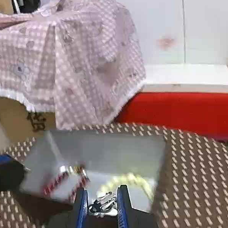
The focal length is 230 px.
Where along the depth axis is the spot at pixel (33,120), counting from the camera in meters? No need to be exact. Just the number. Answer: 1.0
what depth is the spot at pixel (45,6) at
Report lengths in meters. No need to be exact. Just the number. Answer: 1.2
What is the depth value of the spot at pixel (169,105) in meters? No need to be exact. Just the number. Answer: 1.2
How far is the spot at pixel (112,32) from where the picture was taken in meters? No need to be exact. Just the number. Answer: 1.1
